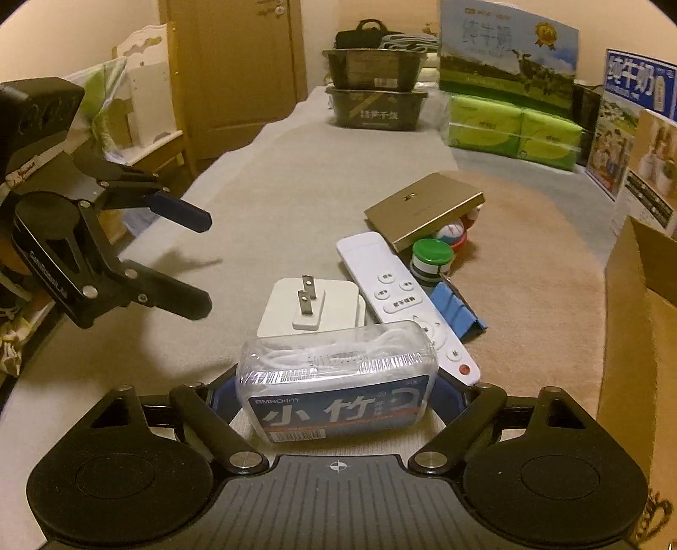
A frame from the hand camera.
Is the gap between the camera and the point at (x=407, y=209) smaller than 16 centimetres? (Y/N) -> N
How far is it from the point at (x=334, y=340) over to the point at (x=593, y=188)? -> The distance is about 562 millimetres.
